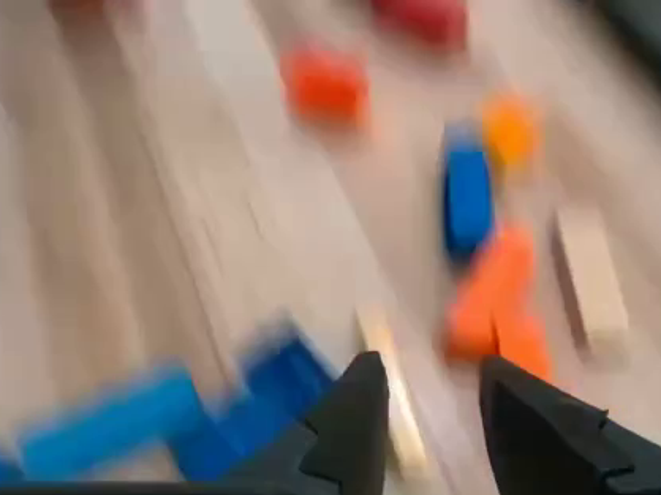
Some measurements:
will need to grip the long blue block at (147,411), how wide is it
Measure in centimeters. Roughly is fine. 3
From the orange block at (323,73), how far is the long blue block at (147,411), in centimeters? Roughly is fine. 22
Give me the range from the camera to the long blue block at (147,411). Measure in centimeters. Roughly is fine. 23
